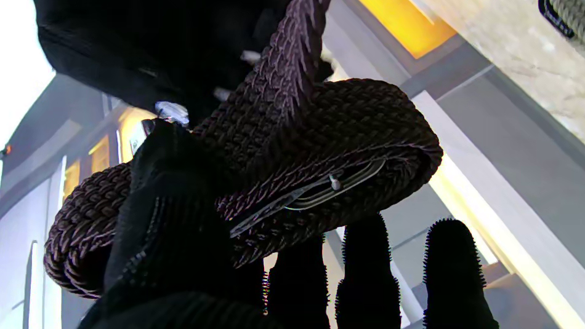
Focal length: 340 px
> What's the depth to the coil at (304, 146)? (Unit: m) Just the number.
0.109
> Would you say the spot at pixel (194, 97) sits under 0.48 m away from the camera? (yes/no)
yes
